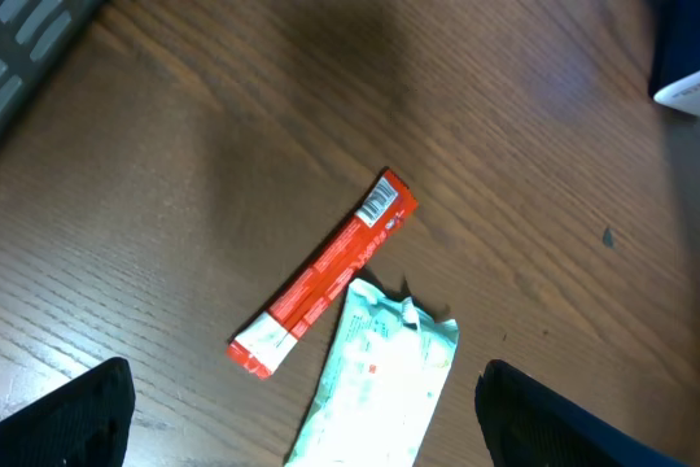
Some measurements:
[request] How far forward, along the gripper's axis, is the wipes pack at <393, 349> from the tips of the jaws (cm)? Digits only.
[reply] 12.9
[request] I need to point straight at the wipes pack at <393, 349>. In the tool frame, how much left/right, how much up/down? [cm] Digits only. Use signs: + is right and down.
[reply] 5.6, 10.3
